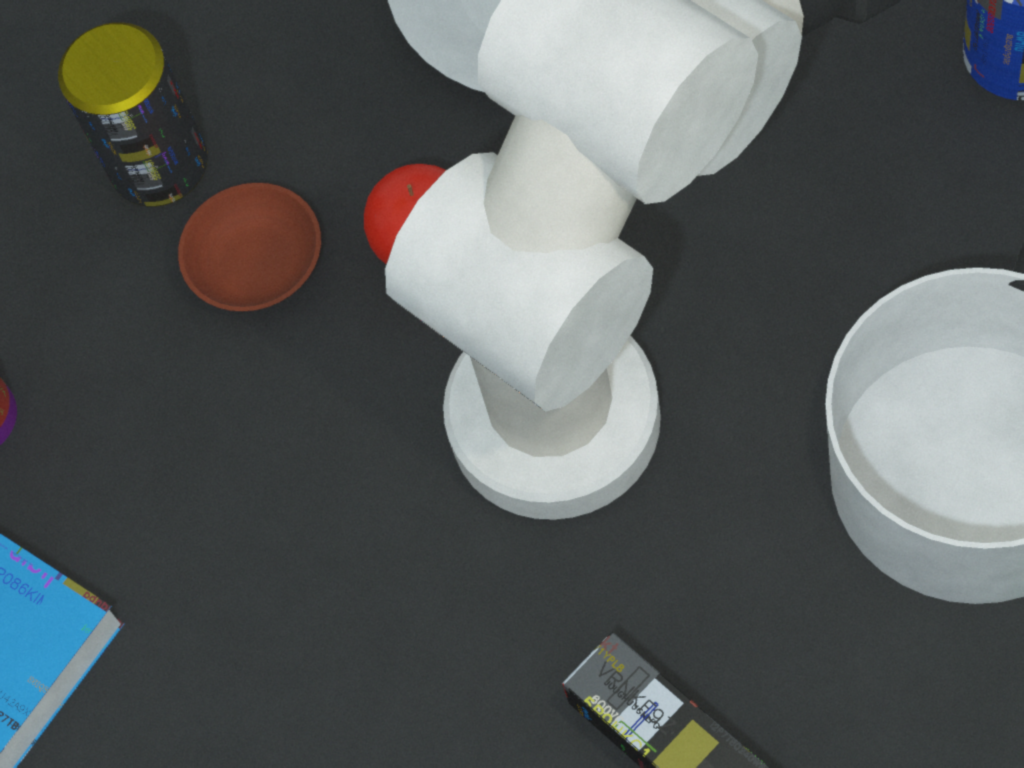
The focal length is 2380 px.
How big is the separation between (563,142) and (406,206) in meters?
0.264

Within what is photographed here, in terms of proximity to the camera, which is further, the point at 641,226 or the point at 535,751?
the point at 641,226

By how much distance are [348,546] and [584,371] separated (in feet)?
0.749

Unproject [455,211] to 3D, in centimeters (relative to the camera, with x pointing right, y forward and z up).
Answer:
(-3.0, 124.2, 9.0)

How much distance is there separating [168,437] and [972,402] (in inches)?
19.29

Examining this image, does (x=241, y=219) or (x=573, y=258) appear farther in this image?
(x=241, y=219)

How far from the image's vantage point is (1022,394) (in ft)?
4.629

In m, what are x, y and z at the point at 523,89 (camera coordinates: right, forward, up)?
(0.006, 1.198, 0.148)

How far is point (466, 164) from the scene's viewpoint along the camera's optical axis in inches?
49.60

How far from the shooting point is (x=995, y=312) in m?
1.386

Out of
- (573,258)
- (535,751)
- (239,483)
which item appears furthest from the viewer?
(239,483)

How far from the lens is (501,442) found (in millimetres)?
1404

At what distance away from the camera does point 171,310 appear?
1.509 metres

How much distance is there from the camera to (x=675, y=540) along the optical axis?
1.403 metres

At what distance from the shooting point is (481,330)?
123.8 centimetres

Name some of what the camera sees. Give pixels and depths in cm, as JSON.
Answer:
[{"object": "can", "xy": [133, 113], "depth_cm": 144.2}]

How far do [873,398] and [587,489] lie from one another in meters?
0.183

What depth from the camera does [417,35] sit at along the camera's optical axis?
1553 millimetres
